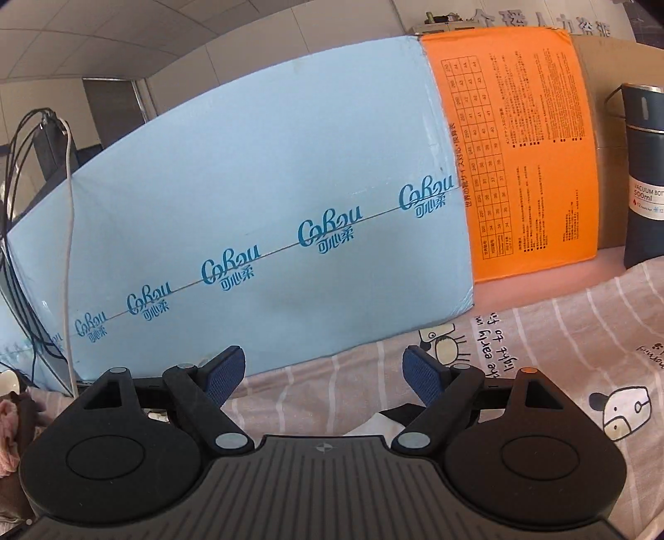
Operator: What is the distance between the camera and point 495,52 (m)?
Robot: 0.212 m from the camera.
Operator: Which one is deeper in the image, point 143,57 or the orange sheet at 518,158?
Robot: I'd go with point 143,57.
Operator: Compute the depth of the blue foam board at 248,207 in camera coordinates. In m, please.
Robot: About 0.232 m.
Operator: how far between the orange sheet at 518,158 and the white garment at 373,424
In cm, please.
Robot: About 29.5 cm, straight-line.
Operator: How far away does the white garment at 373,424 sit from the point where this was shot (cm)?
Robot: Maybe 21.6 cm.
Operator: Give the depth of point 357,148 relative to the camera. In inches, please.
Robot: It's about 8.8 in away.
